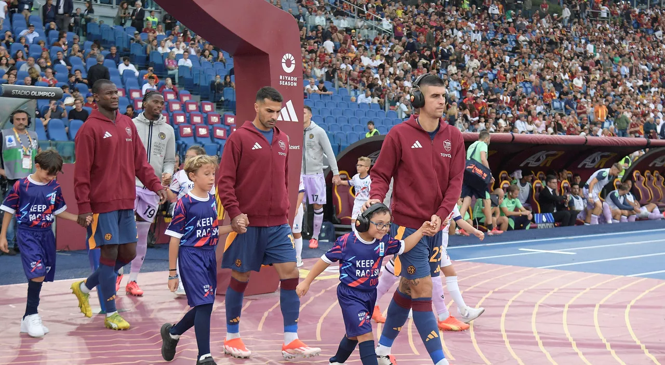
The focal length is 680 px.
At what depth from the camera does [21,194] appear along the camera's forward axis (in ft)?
20.0

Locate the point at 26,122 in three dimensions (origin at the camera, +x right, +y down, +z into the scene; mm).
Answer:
(-4472, -870, 10016)

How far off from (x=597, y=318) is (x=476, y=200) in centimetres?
784

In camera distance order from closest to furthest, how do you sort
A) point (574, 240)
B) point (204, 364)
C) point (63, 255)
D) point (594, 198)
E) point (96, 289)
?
point (204, 364)
point (96, 289)
point (63, 255)
point (574, 240)
point (594, 198)

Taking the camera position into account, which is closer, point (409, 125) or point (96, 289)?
point (409, 125)

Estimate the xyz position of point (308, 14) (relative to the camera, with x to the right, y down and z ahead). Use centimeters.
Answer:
(-87, -600, 2453)

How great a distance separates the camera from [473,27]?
30953 mm

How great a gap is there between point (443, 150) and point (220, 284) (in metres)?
3.50

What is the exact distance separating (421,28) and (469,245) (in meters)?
17.4

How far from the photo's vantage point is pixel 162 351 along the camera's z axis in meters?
5.16

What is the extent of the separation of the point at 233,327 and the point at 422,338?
152 cm

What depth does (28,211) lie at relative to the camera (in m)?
6.08

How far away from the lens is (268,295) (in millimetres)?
7633

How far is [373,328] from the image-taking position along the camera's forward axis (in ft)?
20.8

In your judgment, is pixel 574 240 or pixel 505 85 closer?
pixel 574 240

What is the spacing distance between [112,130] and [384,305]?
3305 mm

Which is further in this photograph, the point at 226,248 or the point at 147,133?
the point at 147,133

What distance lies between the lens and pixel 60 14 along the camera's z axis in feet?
58.6

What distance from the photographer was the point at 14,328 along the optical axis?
614 cm

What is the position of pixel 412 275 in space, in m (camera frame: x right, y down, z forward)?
(0.58, 0.67, 4.96)

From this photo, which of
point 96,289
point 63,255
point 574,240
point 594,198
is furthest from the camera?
point 594,198

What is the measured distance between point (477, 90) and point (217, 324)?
20324mm

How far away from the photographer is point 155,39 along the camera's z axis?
18.9 m
